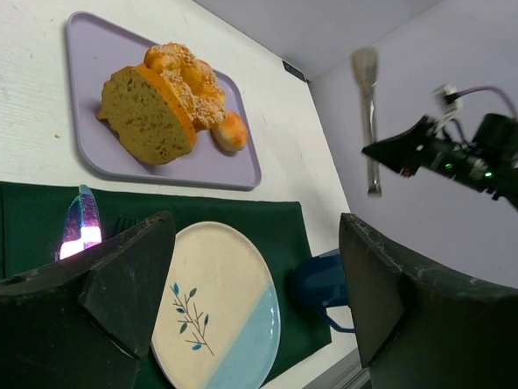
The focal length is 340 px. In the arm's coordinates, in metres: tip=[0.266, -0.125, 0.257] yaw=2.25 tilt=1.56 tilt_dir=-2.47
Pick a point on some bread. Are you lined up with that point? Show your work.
Bread: pixel (140, 108)
Where the gripper would land if it went straight down: (33, 321)
Error right in the image ≈ 0.002 m
Error up in the image ≈ 0.218 m
Image right, in the arm's axes = (cos(yaw), sin(yaw)) = (cos(2.25), sin(2.25)) = (-0.628, 0.778)
Image up, in the arm's axes = (-sin(yaw), cos(yaw)) = (-0.778, -0.628)
Move = error right × image right + error up × image up = 0.002 × (-0.628, 0.778) + 0.218 × (-0.778, -0.628) = (-0.171, -0.135) m
New position = tip + move = (0.266, -0.125) + (-0.171, -0.135) = (0.095, -0.260) m
Length of the move = √((-0.171)² + (-0.135)²) = 0.218 m
Lined up (within 0.02 m)? 0.218 ≥ 0.02, so no
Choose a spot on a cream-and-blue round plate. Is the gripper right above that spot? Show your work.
Cream-and-blue round plate: pixel (216, 332)
Where the gripper would land if it went straight down: (33, 321)
Error right in the image ≈ 0.189 m
Error up in the image ≈ 0.032 m (measured parallel to the ground, though from here the point appears below the landing spot)
Image right, in the arm's axes = (cos(yaw), sin(yaw)) = (cos(2.25), sin(2.25)) = (-0.628, 0.778)
Image up, in the arm's axes = (-sin(yaw), cos(yaw)) = (-0.778, -0.628)
Move = error right × image right + error up × image up = 0.189 × (-0.628, 0.778) + 0.032 × (-0.778, -0.628) = (-0.144, 0.127) m
New position = tip + move = (0.266, -0.125) + (-0.144, 0.127) = (0.122, 0.002) m
Length of the move = √((-0.144)² + 0.127²) = 0.192 m
Lined up (within 0.02 m)? 0.192 ≥ 0.02, so no
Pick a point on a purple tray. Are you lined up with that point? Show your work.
Purple tray: pixel (101, 47)
Where the gripper would land if it went straight down: (33, 321)
Error right in the image ≈ -0.054 m (measured parallel to the ground, though from here the point appears right of the landing spot)
Error up in the image ≈ 0.328 m
Image right, in the arm's axes = (cos(yaw), sin(yaw)) = (cos(2.25), sin(2.25)) = (-0.628, 0.778)
Image up, in the arm's axes = (-sin(yaw), cos(yaw)) = (-0.778, -0.628)
Move = error right × image right + error up × image up = -0.054 × (-0.628, 0.778) + 0.328 × (-0.778, -0.628) = (-0.221, -0.248) m
New position = tip + move = (0.266, -0.125) + (-0.221, -0.248) = (0.045, -0.373) m
Length of the move = √((-0.221)² + (-0.248)²) = 0.332 m
Lined up (within 0.02 m)? 0.332 ≥ 0.02, so no
